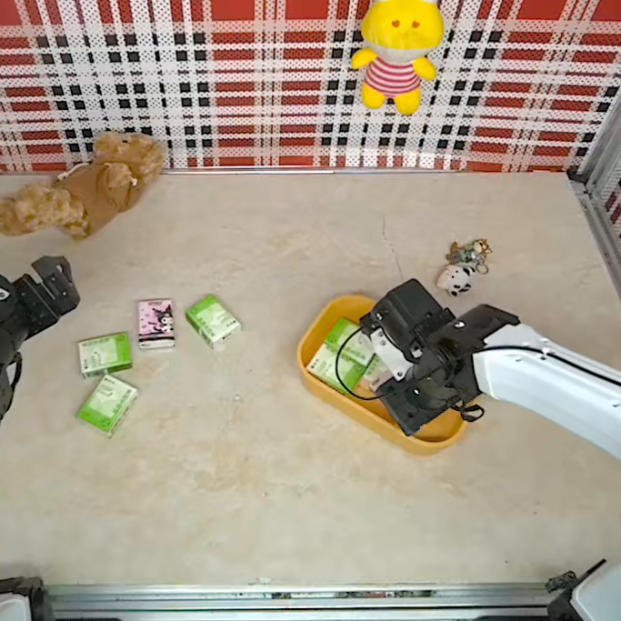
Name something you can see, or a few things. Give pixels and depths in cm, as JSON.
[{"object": "green tissue pack", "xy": [107, 353], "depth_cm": 97.3}, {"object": "pink tissue pack", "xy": [155, 318], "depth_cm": 101.3}, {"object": "small keychain toy", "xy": [455, 276], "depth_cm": 106.9}, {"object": "brown teddy bear", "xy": [122, 166], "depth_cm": 106.9}]
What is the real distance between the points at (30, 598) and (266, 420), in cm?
38.8
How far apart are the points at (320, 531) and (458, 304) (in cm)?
42.0
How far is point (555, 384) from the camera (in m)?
0.553
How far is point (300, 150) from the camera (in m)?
1.274
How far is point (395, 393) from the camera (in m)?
0.805
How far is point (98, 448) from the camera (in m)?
0.911
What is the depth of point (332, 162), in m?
1.289
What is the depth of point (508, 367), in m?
0.590
